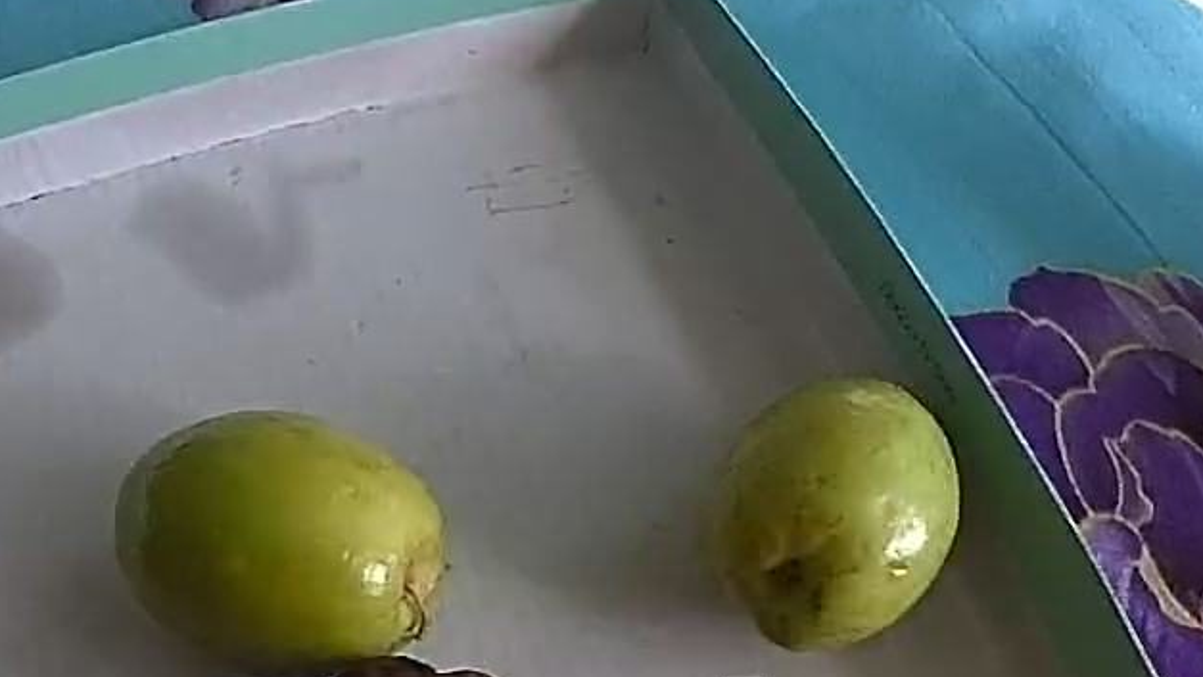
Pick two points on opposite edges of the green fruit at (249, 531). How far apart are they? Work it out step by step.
True size ≈ 5.0 cm
Edge pixels: (128, 477), (429, 612)
Apparent size = √((429 − 128)² + (612 − 477)²) = 330 px
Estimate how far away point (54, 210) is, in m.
0.243
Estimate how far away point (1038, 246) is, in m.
0.227
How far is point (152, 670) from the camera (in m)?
0.184
